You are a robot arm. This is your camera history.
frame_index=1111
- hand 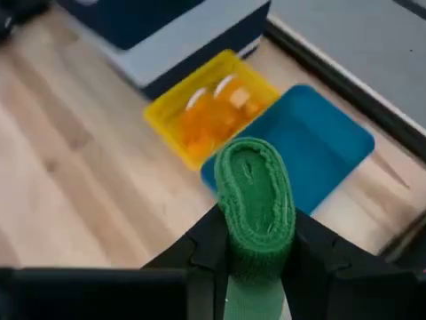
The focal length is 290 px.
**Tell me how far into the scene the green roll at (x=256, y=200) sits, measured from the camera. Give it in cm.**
Its depth is about 9.0 cm.

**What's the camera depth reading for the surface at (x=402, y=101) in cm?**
142.5 cm.

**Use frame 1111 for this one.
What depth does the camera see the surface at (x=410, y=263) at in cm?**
The depth is 30.0 cm.

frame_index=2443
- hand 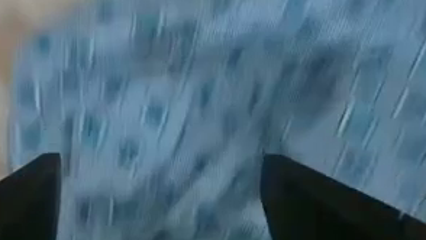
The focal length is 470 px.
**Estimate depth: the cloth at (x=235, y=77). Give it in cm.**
It's roughly 27.8 cm from the lens.

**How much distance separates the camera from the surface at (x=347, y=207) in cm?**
8.3 cm.

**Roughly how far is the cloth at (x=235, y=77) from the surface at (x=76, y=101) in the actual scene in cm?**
That's roughly 9.2 cm.

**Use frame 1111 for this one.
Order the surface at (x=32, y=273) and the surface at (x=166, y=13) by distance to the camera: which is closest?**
The surface at (x=32, y=273), I think.

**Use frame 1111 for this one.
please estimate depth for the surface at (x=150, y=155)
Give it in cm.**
42.5 cm from the camera.

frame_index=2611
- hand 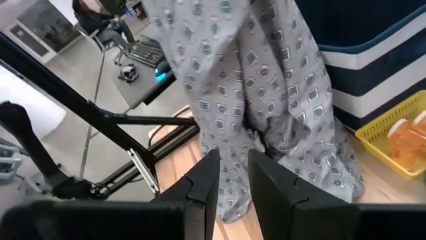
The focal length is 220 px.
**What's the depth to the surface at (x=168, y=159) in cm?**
It's 72.1 cm away.

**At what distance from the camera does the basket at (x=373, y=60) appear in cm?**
Its depth is about 30.4 cm.

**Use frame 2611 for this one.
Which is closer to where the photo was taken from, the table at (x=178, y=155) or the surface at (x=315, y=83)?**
The surface at (x=315, y=83), it seems.

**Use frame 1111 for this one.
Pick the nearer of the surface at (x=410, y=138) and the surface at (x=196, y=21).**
Looks like the surface at (x=196, y=21).

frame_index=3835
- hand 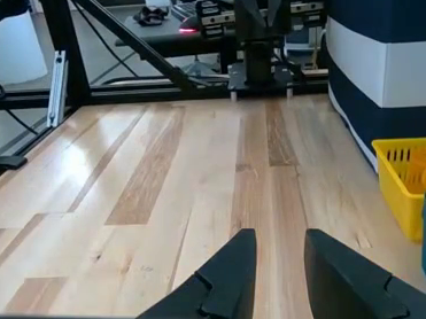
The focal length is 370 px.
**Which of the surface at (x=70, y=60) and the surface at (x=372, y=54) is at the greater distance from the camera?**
The farther one is the surface at (x=70, y=60).

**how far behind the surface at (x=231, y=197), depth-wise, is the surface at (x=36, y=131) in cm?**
Something like 24.3 cm.

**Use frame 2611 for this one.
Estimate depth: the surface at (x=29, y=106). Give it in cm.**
Its depth is about 337.7 cm.

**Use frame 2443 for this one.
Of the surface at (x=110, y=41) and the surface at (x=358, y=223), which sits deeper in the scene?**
The surface at (x=110, y=41) lies farther out.

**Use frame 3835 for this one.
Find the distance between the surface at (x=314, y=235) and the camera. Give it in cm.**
Close to 9.7 cm.

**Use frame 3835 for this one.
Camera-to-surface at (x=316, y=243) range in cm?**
Approximately 9.1 cm.

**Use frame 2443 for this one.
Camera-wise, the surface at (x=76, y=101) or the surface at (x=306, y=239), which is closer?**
Should be the surface at (x=306, y=239).

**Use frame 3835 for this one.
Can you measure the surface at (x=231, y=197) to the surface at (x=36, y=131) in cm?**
Roughly 41.4 cm.

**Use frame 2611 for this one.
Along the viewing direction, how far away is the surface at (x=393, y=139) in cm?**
40.4 cm, roughly.

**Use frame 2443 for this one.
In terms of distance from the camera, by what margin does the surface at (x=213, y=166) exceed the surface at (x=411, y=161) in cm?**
Just about 4.3 cm.

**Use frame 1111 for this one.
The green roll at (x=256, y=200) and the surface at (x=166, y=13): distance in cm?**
Close to 26.0 cm.

